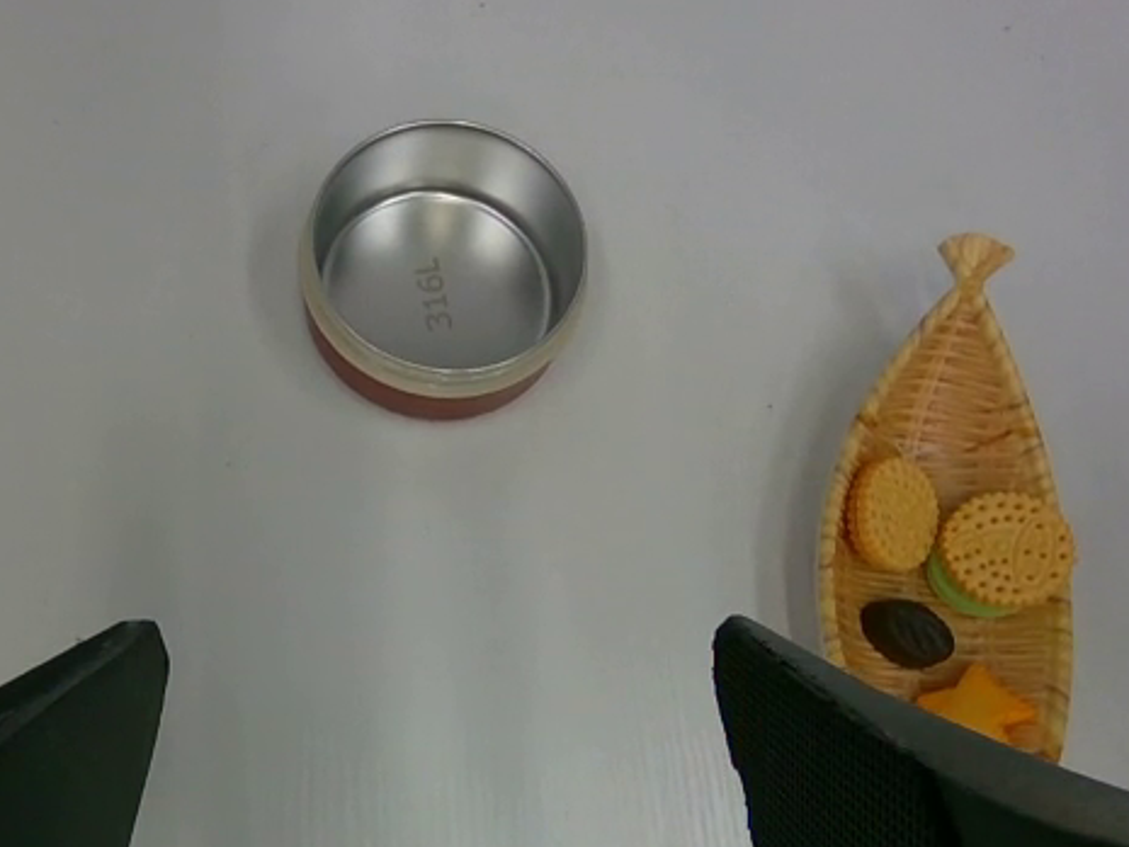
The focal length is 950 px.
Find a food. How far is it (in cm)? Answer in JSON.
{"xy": [889, 513], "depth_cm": 38.1}
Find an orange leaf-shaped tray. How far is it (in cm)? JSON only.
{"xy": [950, 408], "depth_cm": 40.0}
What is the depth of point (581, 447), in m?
0.41
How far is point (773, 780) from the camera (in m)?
0.12
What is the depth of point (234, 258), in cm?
41.0
